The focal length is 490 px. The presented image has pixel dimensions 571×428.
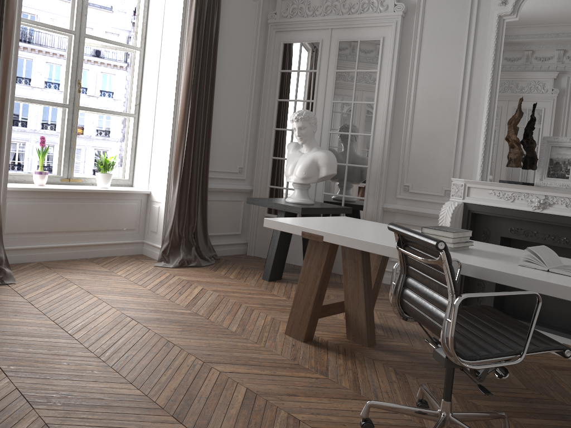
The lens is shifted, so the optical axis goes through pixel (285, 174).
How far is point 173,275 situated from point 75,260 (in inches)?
39.6

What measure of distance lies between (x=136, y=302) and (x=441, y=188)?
299cm

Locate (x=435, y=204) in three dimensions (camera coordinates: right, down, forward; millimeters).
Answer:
(1476, 297, 4841)

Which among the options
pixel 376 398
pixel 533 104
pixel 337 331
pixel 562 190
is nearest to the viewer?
pixel 376 398

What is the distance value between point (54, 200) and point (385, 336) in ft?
10.6

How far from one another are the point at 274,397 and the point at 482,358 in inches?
42.0

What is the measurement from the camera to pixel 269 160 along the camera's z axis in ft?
18.7

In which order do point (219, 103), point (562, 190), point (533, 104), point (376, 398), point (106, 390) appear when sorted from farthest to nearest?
point (219, 103), point (533, 104), point (562, 190), point (376, 398), point (106, 390)

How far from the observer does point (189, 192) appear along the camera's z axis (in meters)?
5.13

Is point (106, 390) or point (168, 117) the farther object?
point (168, 117)

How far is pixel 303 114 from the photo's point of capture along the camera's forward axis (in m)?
4.71

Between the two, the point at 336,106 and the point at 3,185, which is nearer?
the point at 3,185

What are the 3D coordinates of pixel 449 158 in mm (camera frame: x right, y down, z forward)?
(1590, -150, 4788)

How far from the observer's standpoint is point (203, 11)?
5029 mm

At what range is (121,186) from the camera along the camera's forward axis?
214 inches

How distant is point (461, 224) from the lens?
429cm

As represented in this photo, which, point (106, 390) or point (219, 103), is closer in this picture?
point (106, 390)

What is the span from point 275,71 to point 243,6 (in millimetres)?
799

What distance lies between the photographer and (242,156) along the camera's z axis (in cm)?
574

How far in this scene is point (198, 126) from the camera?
5.11 meters

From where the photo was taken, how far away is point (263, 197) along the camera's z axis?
18.8ft

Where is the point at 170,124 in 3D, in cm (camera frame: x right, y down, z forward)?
(-118, -51, 506)

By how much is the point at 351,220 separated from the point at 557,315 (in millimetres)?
1962
